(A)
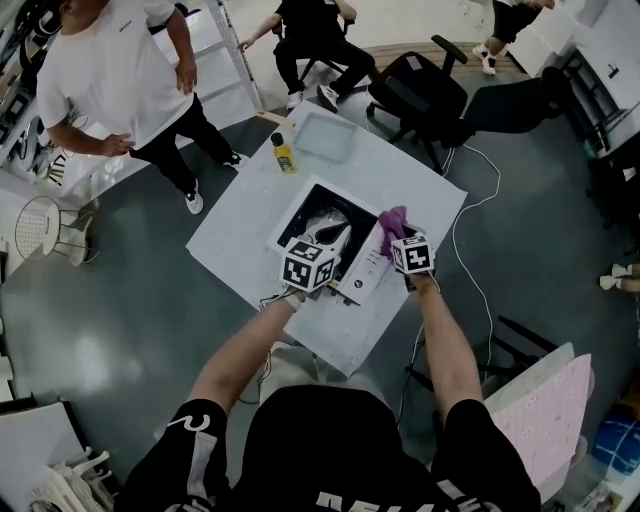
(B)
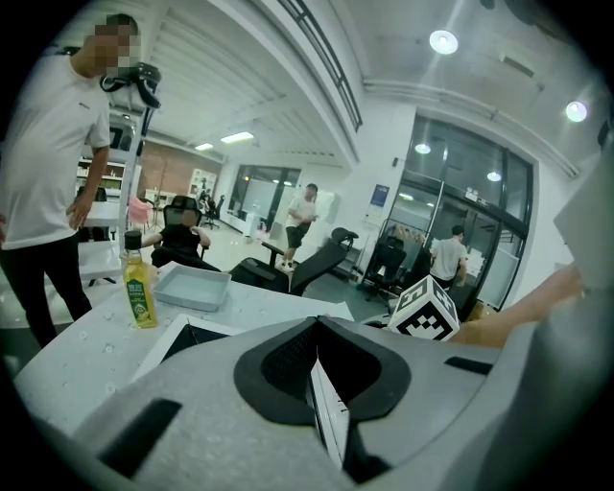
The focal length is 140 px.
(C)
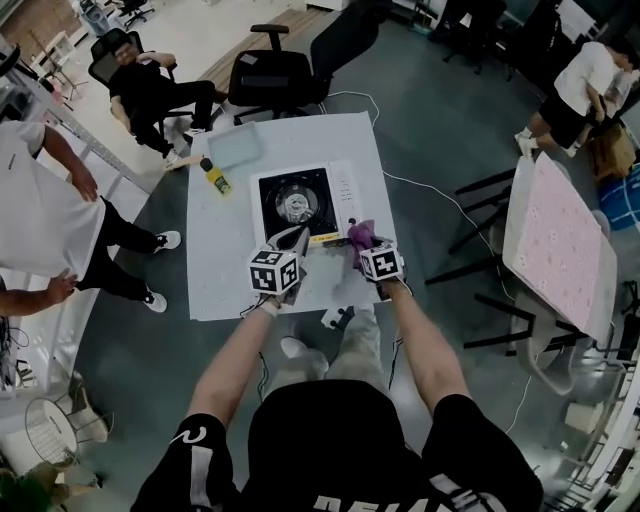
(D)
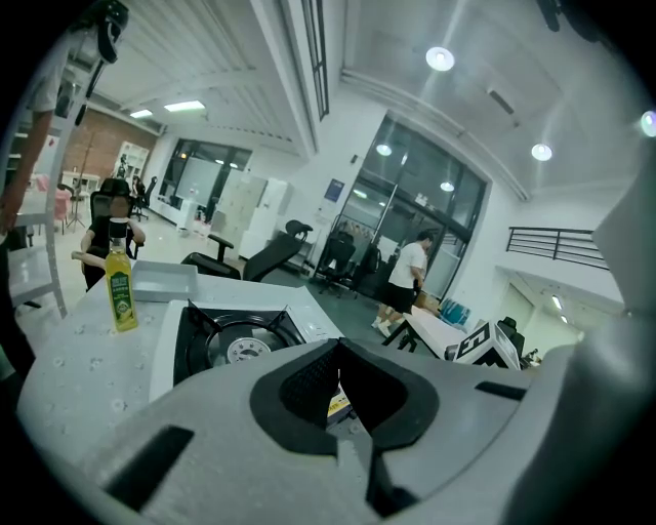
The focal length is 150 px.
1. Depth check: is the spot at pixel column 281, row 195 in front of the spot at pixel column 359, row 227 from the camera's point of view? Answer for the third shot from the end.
No
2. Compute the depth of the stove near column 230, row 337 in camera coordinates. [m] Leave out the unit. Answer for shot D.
0.21
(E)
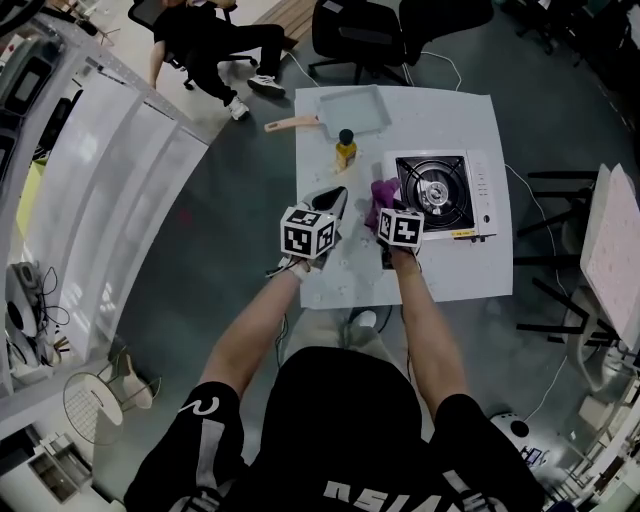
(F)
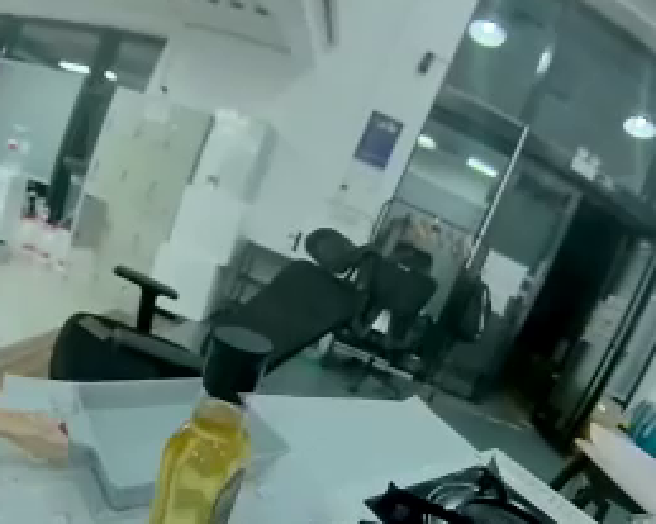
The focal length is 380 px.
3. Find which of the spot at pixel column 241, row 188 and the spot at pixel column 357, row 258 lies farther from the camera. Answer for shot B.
spot at pixel column 241, row 188
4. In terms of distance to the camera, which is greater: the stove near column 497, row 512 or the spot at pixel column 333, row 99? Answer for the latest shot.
spot at pixel column 333, row 99
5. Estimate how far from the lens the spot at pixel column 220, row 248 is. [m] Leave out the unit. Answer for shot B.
2.92
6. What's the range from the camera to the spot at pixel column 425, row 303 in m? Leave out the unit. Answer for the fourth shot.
3.18
